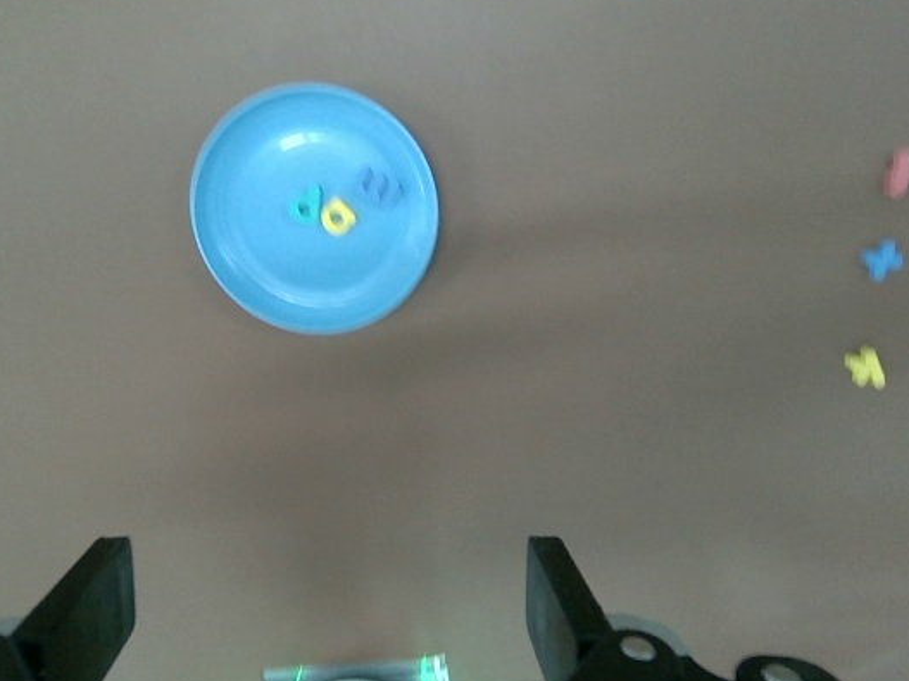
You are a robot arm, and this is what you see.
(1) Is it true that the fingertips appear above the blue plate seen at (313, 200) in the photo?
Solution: No.
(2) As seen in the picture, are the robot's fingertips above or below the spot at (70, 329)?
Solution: In the picture, the robot's fingertips are below the spot at (70, 329).
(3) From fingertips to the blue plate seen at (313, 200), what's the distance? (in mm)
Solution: Distance is 408 mm.
